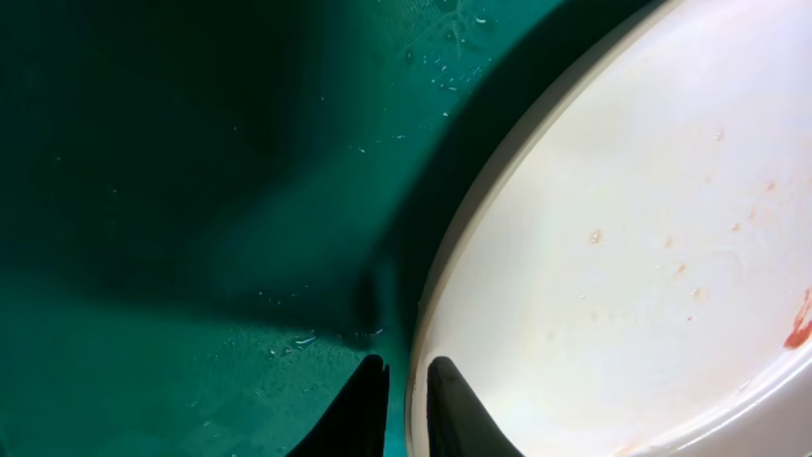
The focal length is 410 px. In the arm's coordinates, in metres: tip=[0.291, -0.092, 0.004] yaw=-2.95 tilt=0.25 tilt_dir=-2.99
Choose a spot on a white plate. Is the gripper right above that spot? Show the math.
White plate: pixel (624, 279)
Going straight down, the gripper lands at: (392, 339)
Offset right in the image ≈ 0.069 m
Offset up in the image ≈ 0.007 m
Image right, in the arm's axes = (cos(yaw), sin(yaw)) = (cos(-2.95), sin(-2.95)) = (-0.982, -0.190)
Image up, in the arm's axes = (-sin(yaw), cos(yaw)) = (0.190, -0.982)
Move = offset right × image right + offset up × image up = 0.069 × (-0.982, -0.190) + 0.007 × (0.190, -0.982) = (-0.066, -0.020) m
Target = tip + move = (0.291, -0.092) + (-0.066, -0.020) = (0.225, -0.112) m
Distance to move = √((-0.066)² + (-0.020)²) = 0.069 m
Lined up (within 0.02 m)? 0.069 ≥ 0.02, so no
